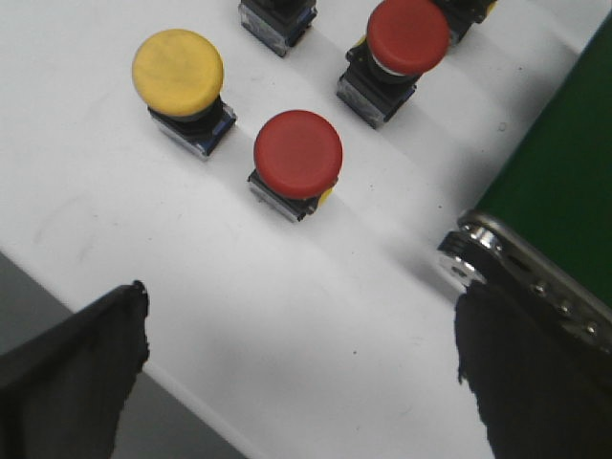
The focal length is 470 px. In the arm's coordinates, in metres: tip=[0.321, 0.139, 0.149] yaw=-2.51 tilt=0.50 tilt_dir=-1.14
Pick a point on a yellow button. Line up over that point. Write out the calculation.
Yellow button: pixel (177, 66)
Going straight down, the gripper lands at: (268, 303)
Error right in the image ≈ -0.047 m
Error up in the image ≈ 0.103 m
Image right, in the arm's axes = (cos(yaw), sin(yaw)) = (cos(-2.51), sin(-2.51)) = (-0.807, -0.590)
Image up, in the arm's axes = (-sin(yaw), cos(yaw)) = (0.590, -0.807)
Move = error right · image right + error up · image up = -0.047 · (-0.807, -0.590) + 0.103 · (0.590, -0.807) = (0.099, -0.055) m
Goal = tip + move = (0.321, 0.139) + (0.099, -0.055) = (0.420, 0.084) m
Distance to move = √(0.099² + (-0.055)²) = 0.113 m
Lined up before moving (within 0.02 m)? 0.113 ≥ 0.02, so no
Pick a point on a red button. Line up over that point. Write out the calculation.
Red button: pixel (298, 145)
Going straight down, the gripper lands at: (268, 303)
Error right in the image ≈ 0.005 m
Error up in the image ≈ 0.072 m
Image right, in the arm's axes = (cos(yaw), sin(yaw)) = (cos(-2.51), sin(-2.51)) = (-0.807, -0.590)
Image up, in the arm's axes = (-sin(yaw), cos(yaw)) = (0.590, -0.807)
Move = error right · image right + error up · image up = 0.005 · (-0.807, -0.590) + 0.072 · (0.590, -0.807) = (0.038, -0.061) m
Goal = tip + move = (0.321, 0.139) + (0.038, -0.061) = (0.359, 0.078) m
Distance to move = √(0.038² + (-0.061)²) = 0.072 m
Lined up before moving (within 0.02 m)? 0.072 ≥ 0.02, so no
